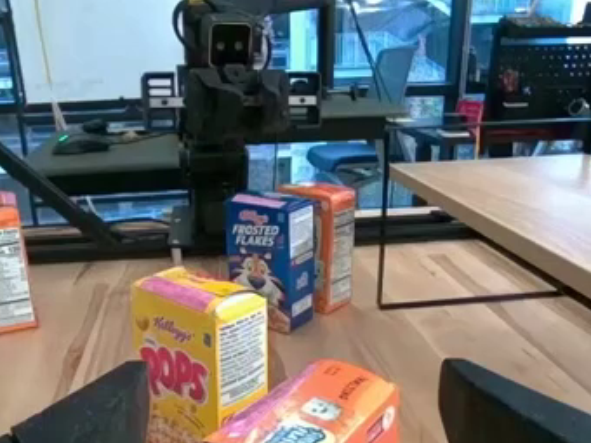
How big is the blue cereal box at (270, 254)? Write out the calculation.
True span: about 12.9 cm
Edges: (270, 193), (270, 327)
Span in the image = 327 - 193 = 134 px
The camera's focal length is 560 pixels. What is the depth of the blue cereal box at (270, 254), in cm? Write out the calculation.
Distance from the camera = focal length * true span / span in the image = 560 * 12.9 / 134 = 53.9 cm
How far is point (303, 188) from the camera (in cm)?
55.7
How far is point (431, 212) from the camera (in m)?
0.85
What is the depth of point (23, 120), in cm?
342.9
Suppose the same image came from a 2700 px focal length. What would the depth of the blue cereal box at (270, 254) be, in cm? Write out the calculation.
Distance from the camera = focal length * true span / span in the image = 2700 * 12.9 / 134 = 259.9 cm
